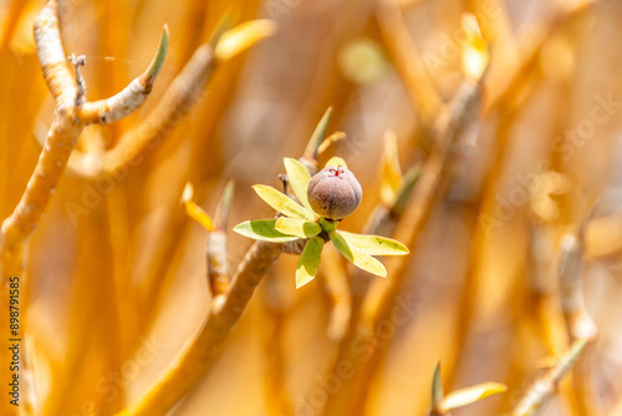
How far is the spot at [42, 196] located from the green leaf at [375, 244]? roughly 6.1 cm
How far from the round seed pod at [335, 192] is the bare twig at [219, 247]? Around 4.5 cm.
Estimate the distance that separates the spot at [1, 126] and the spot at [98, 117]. My estimate is 9.4 cm.
